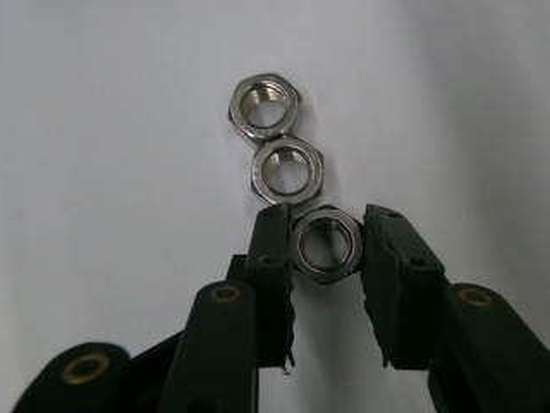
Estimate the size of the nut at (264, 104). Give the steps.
Actual size ≈ 2.3 cm
Edges: (255, 144), (272, 74)
Size in the image = √((272 - 255)² + (144 - 74)²) = 72 px
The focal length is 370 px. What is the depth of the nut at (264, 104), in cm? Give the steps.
Distance from the camera = focal length · actual size / size in the image = 370 · 2.3 / 72 = 11.8 cm
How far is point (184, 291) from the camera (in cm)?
11.3
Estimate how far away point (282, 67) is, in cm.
12.4
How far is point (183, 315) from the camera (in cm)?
11.1
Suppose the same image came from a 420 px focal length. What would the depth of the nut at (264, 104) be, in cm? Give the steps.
Distance from the camera = focal length · actual size / size in the image = 420 · 2.3 / 72 = 13.4 cm
